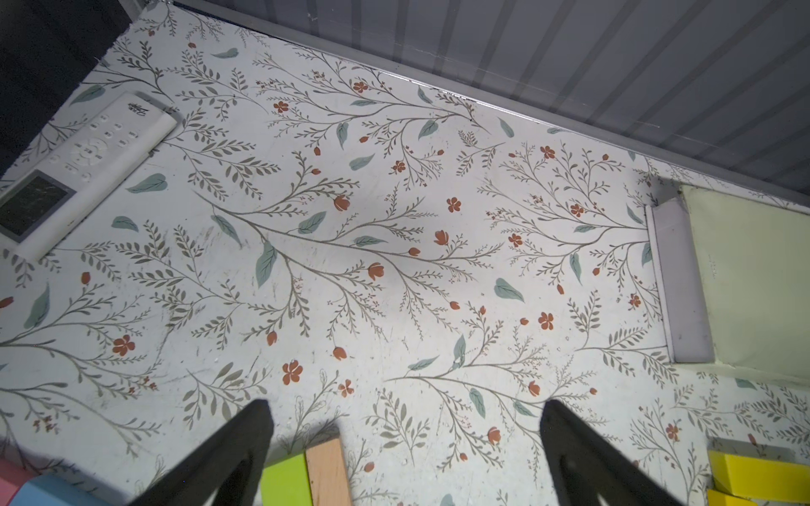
Tell me how far the end effector's fingertips are from the green block seen at (285, 478).
Answer:
~161 mm
Tell me the sideways offset of the white remote control seen at (88, 169) relative to the end effector.
Answer:
left: 267 mm
From the fingertips, how far forward (along the gripper axis) is the white remote control seen at (88, 169)?
Answer:
~182 mm
